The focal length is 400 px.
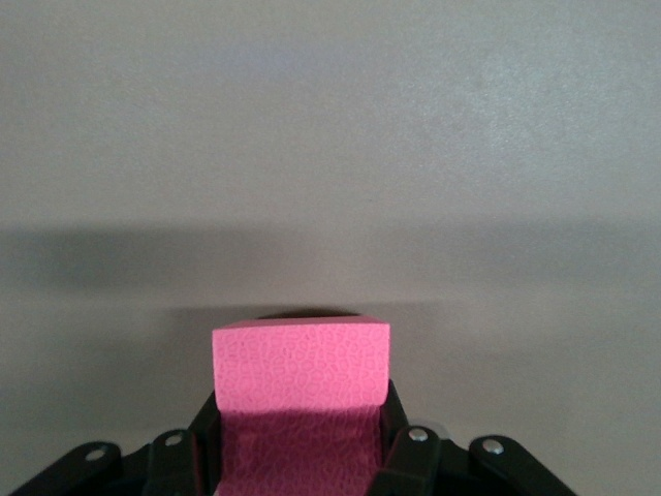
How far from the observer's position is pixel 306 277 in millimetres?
195

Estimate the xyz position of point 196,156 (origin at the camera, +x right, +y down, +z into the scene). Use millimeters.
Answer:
(-63, -43, 184)

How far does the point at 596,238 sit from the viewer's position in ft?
0.642

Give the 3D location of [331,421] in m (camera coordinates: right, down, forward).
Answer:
(-0.001, 0.057, 0.133)

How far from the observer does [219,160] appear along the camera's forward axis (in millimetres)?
184

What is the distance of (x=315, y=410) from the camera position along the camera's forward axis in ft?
0.436

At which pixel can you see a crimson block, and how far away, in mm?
(301,366), 133 mm

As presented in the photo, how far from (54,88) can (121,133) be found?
34 mm

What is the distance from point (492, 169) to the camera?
0.618 ft

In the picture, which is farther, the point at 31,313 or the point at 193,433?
the point at 31,313

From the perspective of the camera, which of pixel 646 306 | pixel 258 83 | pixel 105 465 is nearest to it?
pixel 105 465

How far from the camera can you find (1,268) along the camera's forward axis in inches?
7.48

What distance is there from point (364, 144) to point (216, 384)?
0.393ft

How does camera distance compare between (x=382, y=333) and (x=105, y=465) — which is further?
(x=382, y=333)

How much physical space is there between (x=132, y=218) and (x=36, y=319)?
0.072 metres

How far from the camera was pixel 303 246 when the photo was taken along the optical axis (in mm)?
192

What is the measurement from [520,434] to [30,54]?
0.985 feet

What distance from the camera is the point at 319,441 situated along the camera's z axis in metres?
0.132
